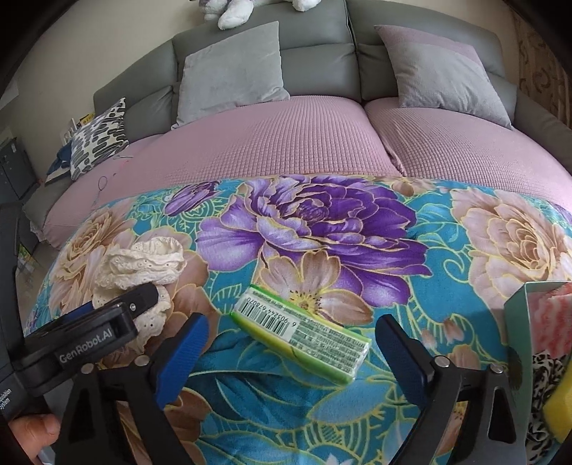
The vector from the spot at pixel column 139, row 250 to the green tissue pack near column 300, row 336 has a length of 14cm.
The vector from the spot at pixel column 269, row 120 to the spot at pixel column 396, row 150 has a length of 26cm.
The vector from the spot at pixel column 473, row 209 to the spot at pixel column 291, row 104 has a length of 50cm.
The vector from the spot at pixel column 275, row 398 to the spot at pixel column 446, row 285 has a length of 14cm.
From the viewpoint of this photo, the spot at pixel column 269, row 120 is 40cm away.
The distance between the camera and the green tissue pack near column 300, row 336 comes out to 9cm.
Looking through the camera, the spot at pixel column 139, row 250 is about 15cm away.
From the viewpoint of this photo, the spot at pixel column 396, row 150 is 33cm away.
